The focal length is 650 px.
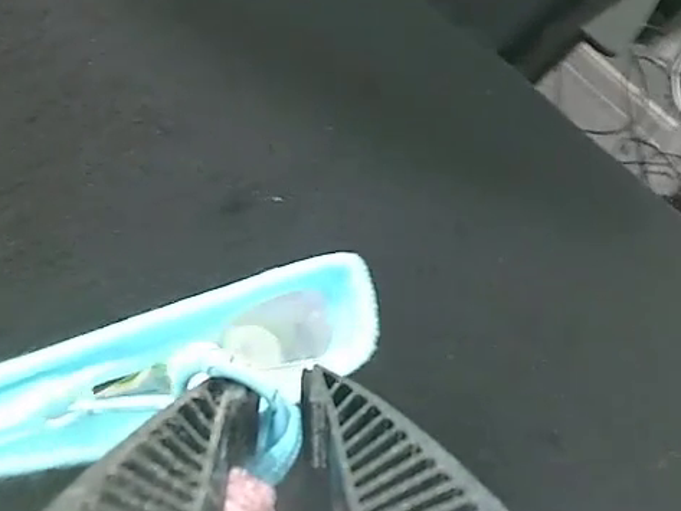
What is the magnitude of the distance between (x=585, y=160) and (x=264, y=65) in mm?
223

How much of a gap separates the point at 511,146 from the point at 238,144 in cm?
18.1

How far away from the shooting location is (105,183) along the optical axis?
0.36 m

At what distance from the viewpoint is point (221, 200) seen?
1.234ft

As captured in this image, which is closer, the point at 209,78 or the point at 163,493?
the point at 163,493

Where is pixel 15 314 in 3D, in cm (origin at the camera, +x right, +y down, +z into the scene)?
(-16.2, 2.9, 32.3)

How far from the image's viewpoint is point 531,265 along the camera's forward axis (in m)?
0.41

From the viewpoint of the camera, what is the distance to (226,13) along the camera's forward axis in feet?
1.38

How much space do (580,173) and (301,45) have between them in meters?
0.20

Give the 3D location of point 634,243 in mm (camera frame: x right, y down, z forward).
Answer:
(192, -7, 434)

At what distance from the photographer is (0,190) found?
1.139 feet

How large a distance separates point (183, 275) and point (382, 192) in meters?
0.13

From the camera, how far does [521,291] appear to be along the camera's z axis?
1.321 ft

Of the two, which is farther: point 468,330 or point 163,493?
point 468,330

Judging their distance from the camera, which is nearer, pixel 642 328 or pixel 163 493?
pixel 163 493

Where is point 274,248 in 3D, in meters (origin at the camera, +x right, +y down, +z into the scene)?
(-0.038, -0.004, 0.371)

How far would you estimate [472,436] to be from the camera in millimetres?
364

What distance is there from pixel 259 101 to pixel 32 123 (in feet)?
0.43

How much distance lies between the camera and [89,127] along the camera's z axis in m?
0.37

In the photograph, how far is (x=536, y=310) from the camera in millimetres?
401

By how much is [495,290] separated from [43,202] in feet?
0.87
